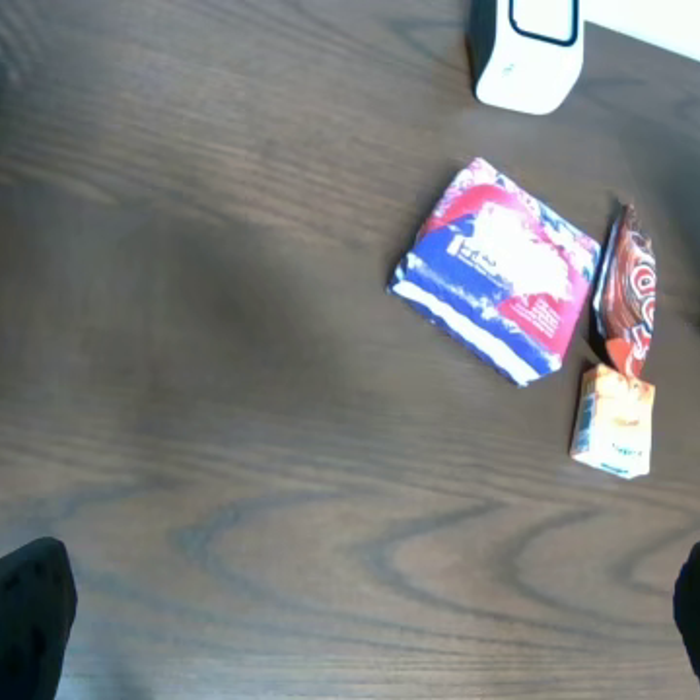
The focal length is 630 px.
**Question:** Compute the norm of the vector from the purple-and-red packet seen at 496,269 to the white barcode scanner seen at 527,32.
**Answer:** 233 millimetres.

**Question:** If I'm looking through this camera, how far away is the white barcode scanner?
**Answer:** 533 millimetres.

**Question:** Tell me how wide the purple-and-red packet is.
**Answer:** 132 millimetres.

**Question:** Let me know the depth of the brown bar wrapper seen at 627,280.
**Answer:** 521 millimetres.

